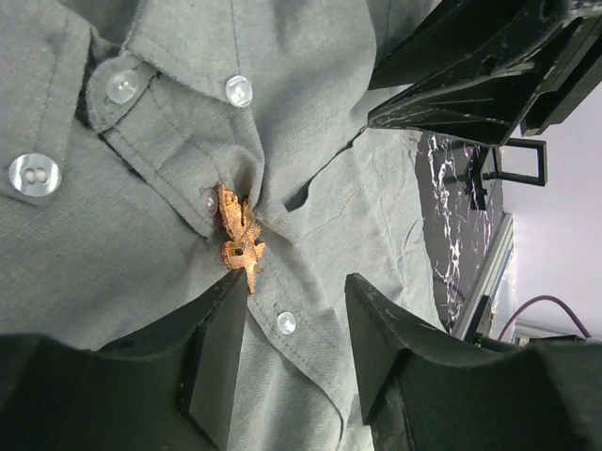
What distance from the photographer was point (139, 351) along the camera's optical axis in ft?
0.207

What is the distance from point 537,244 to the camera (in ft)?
2.320

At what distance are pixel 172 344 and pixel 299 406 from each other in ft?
0.469

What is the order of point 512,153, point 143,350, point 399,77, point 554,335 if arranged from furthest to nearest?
1. point 554,335
2. point 512,153
3. point 399,77
4. point 143,350

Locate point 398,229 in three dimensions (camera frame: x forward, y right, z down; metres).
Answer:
(0.306, 0.080, 0.001)

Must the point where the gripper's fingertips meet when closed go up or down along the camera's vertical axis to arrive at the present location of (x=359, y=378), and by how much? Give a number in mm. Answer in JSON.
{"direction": "down", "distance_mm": 27}

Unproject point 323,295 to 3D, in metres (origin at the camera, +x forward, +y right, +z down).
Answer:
(0.220, 0.012, 0.040)

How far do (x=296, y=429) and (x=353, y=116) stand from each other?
18.6cm

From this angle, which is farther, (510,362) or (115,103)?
(115,103)

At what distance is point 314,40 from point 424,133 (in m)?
0.196

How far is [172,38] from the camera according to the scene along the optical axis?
11.3cm

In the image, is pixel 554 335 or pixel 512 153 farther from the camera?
pixel 554 335

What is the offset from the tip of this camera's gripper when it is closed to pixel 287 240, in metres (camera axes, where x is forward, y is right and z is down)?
(0.048, -0.006, -0.013)

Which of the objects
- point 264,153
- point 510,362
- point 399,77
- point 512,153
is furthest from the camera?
point 512,153

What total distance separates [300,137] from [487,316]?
52.4cm

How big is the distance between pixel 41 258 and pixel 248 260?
3.14 inches

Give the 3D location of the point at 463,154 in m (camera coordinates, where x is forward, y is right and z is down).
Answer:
(0.442, 0.195, -0.090)

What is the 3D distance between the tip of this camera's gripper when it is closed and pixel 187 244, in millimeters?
46

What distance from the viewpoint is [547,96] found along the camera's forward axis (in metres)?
0.185

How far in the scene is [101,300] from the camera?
0.124m

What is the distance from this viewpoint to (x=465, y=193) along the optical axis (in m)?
0.459

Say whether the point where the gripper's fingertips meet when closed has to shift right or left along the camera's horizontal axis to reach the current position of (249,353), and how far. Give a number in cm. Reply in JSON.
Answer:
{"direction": "left", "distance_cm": 2.5}

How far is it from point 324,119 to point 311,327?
113 millimetres

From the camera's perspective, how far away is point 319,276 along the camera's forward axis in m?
0.227

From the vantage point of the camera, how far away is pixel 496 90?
190 mm

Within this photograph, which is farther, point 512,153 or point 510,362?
point 512,153

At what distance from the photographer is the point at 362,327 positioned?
0.106 m
